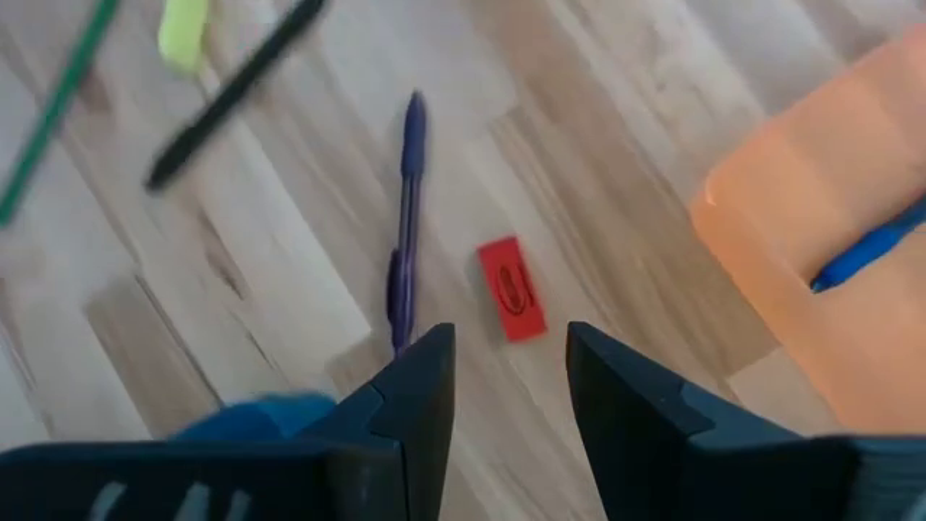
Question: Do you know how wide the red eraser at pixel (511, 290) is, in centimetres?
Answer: around 2.0 cm

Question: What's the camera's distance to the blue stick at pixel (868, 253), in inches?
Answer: around 8.4 in

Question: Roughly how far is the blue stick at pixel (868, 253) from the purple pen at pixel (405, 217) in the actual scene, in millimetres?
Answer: around 217 mm

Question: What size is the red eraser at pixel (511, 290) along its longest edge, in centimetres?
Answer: around 5.1 cm

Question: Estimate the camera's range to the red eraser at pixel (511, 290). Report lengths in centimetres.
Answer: around 23.0 cm

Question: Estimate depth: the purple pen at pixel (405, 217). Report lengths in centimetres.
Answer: around 23.8 cm

